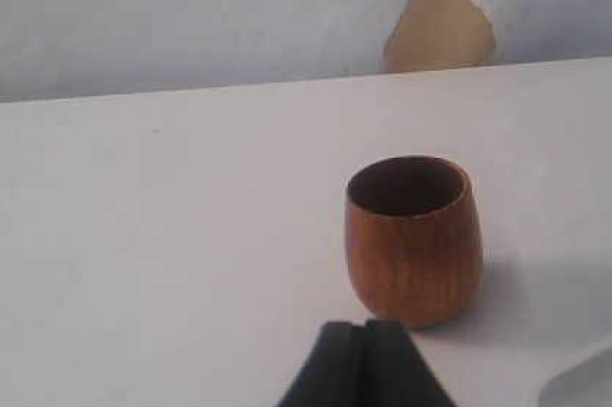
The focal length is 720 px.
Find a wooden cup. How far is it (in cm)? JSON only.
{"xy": [413, 229], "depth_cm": 35.8}
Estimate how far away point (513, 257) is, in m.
0.44
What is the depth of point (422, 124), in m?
0.62
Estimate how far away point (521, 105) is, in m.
0.63
